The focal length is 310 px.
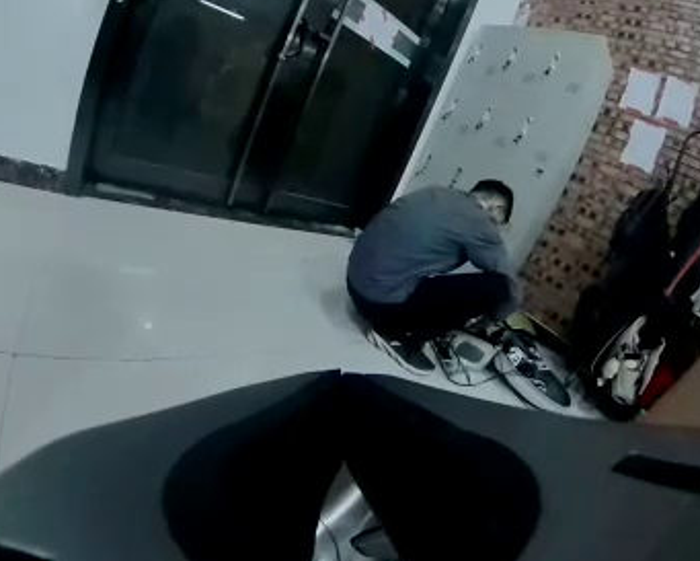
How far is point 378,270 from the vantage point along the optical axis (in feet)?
3.71

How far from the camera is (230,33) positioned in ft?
3.93

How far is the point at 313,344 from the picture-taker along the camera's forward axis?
1130mm

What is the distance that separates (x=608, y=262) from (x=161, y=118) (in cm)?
271.7

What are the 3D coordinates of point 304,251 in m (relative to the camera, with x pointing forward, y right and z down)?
(1.792, -0.264, -0.163)

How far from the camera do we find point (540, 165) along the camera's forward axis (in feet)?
4.98

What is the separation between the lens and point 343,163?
2.06 metres

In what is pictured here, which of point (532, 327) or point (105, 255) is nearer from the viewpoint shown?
point (105, 255)

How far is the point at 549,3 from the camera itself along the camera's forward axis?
159.9 centimetres

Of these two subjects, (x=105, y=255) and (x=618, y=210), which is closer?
(x=105, y=255)

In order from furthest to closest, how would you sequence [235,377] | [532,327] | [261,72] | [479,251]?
[532,327], [261,72], [479,251], [235,377]

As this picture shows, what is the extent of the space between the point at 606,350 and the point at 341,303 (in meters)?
1.46

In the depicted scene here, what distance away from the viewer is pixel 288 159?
1816 mm

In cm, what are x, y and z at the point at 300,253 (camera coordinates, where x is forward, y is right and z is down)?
(174.0, -27.9, -14.7)

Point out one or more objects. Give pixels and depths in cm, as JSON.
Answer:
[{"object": "person", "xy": [438, 264], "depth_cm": 110.1}]

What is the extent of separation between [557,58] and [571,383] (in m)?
1.89

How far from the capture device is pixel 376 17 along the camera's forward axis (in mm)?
1506

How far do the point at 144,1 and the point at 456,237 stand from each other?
1722mm
